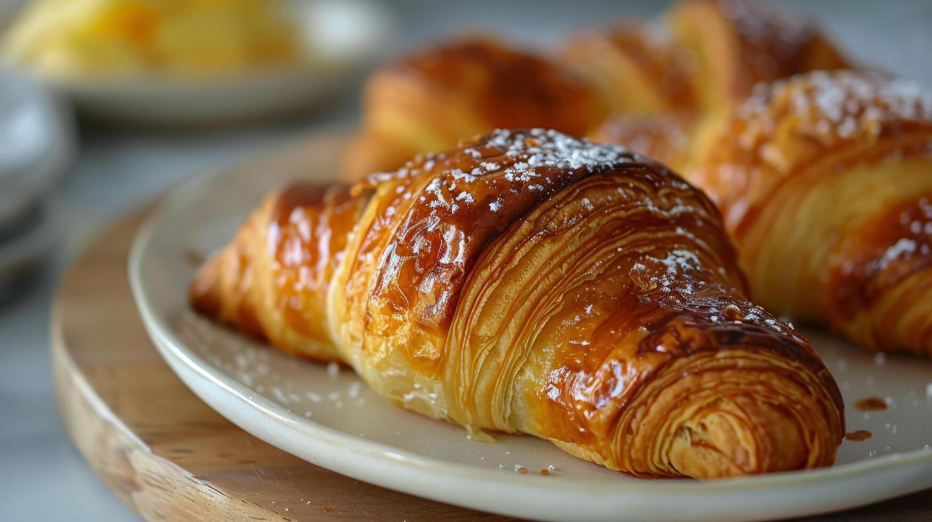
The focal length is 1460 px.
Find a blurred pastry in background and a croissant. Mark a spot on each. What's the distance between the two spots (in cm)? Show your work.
Blurred pastry in background: at (463, 100), depth ≈ 45.0 cm
Croissant: at (540, 306), depth ≈ 28.3 cm
Offset across the image ≈ 6.0 cm
Depth offset = 45.0 - 28.3 = 16.7 cm
Total distance = √(offset across the image² + depth offset²) = √(6.0² + 16.7²) = 17.7 cm
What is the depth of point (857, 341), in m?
0.33
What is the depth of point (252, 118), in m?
0.57
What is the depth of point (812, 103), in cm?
34.5
